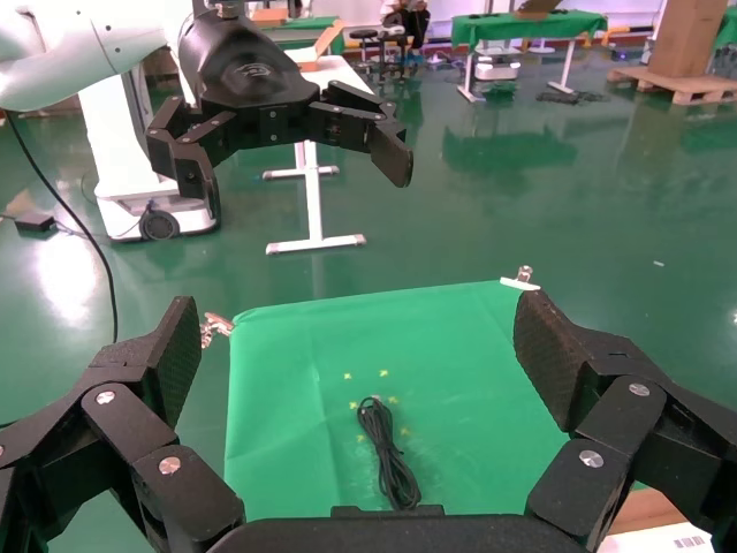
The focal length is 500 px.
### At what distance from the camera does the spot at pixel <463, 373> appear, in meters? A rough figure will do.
Somewhere near 0.83 meters.

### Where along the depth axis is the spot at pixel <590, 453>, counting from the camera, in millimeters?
85 millimeters, roughly.

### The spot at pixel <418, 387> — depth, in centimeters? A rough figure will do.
Approximately 80 centimeters.

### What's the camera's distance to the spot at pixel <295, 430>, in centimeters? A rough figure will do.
The camera is 72 centimeters from the spot at pixel <295, 430>.

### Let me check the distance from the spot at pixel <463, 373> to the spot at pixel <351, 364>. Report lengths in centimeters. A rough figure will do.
Somewhere around 18 centimeters.

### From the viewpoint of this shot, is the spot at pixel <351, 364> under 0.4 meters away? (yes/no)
No.

